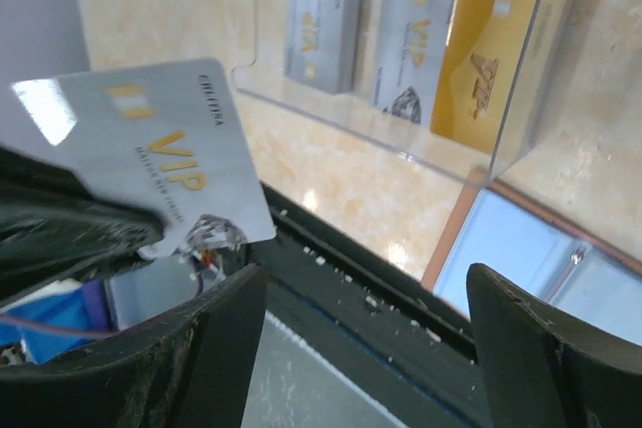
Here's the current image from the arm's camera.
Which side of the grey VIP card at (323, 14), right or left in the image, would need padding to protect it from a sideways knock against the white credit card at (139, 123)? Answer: Left
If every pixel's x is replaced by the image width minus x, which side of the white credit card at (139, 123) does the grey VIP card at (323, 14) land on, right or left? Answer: Left
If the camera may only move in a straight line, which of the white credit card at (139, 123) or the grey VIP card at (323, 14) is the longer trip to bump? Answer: The grey VIP card
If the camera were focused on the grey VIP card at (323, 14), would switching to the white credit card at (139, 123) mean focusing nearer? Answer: Yes
